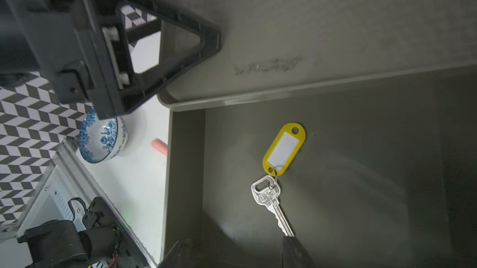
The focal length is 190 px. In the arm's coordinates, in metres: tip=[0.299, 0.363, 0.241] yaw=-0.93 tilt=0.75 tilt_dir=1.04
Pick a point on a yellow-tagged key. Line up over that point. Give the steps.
Yellow-tagged key: at (287, 144)
Spot straight below the gripper: (256, 207)
Gap right in the picture ≈ 0.035 m
Gap up in the picture ≈ 0.064 m
Picture right, in the arm's axes = (cos(yaw), sin(yaw)) = (cos(-0.93), sin(-0.93)) = (0.598, -0.802)
Picture up, in the arm's axes = (-sin(yaw), cos(yaw)) = (0.802, 0.598)
Move = gap right × picture right + gap up × picture up = 0.035 × (0.598, -0.802) + 0.064 × (0.802, 0.598) = (0.072, 0.010) m
Goal = tip + move = (0.299, 0.363) + (0.072, 0.010) = (0.371, 0.373) m
Length of the move = √(0.072² + 0.010²) = 0.073 m
Already lined up (within 0.02 m)? 0.073 ≥ 0.02, so no
